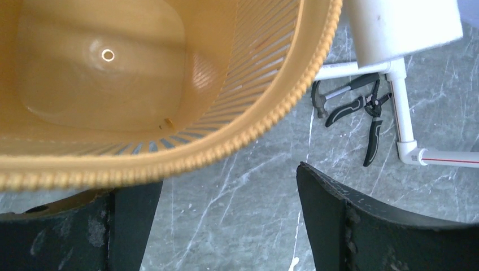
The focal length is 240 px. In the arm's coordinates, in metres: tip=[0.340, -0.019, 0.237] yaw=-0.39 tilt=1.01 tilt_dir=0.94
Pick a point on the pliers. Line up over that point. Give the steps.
Pliers: at (368, 101)
Where the gripper would land: (180, 159)
Offset right in the image ≈ 0.353 m
Offset up in the image ≈ 0.114 m
Image right, in the arm's axes = (cos(yaw), sin(yaw)) = (cos(-0.39), sin(-0.39)) = (0.925, -0.380)
Image up, in the arm's axes = (-sin(yaw), cos(yaw)) = (0.380, 0.925)
Move = offset right × image right + offset up × image up = 0.353 × (0.925, -0.380) + 0.114 × (0.380, 0.925) = (0.370, -0.029) m
Goal = tip + move = (0.340, -0.019) + (0.370, -0.029) = (0.710, -0.048) m
Length of the move = √(0.370² + (-0.029)²) = 0.371 m
Lined up before moving (within 0.02 m)? 0.371 ≥ 0.02, so no
